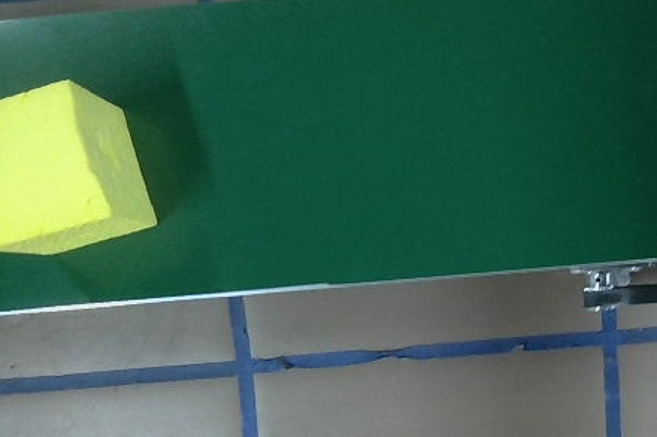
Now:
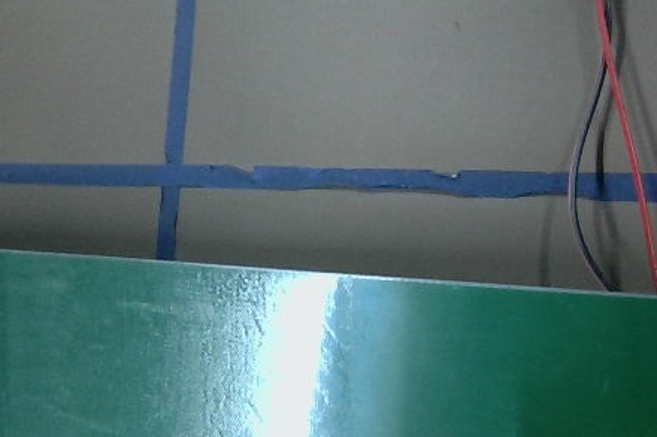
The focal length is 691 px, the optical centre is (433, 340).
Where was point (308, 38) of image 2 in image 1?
out of view
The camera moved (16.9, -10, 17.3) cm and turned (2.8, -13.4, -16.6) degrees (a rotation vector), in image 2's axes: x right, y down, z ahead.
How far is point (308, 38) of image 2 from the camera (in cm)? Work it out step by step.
Same point in image 1: out of view, so can't triangulate
Depth: about 24.9 cm
